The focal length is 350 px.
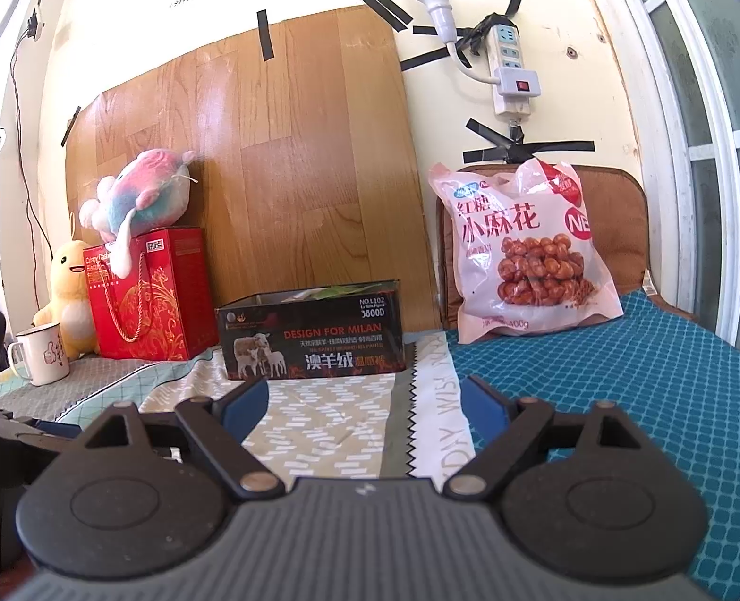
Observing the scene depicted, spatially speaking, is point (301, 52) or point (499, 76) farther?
point (301, 52)

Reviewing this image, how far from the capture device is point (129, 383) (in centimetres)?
35.6

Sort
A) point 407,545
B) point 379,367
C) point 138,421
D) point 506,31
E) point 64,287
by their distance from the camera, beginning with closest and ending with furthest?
point 407,545, point 138,421, point 379,367, point 506,31, point 64,287

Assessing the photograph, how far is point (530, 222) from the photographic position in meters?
0.369

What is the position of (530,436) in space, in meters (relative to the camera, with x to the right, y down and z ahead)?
(0.037, 0.031, 0.070)

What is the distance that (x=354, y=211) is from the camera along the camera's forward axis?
498mm

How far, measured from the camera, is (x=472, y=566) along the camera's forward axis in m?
0.036

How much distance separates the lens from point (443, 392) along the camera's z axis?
0.923 ft

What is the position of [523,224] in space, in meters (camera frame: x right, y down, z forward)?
(0.176, -0.087, 0.371)

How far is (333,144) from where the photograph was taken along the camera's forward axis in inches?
18.80

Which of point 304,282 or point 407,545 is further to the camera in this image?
point 304,282

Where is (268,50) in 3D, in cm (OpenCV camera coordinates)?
(-16.7, -41.7, 46.3)

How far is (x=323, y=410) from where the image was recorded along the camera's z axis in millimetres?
285

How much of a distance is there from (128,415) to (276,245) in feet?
1.571

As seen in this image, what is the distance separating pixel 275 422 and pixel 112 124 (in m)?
0.678

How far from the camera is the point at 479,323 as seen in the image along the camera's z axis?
1.313ft

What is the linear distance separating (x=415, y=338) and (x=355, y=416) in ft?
0.682

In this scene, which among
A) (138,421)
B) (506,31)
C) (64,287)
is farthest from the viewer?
(64,287)

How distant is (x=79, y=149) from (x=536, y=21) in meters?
0.949

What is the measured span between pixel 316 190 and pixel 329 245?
3.34 inches

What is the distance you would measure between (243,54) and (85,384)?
1.877 ft

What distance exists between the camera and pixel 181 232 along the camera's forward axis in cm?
47.0

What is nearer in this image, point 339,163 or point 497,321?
point 497,321
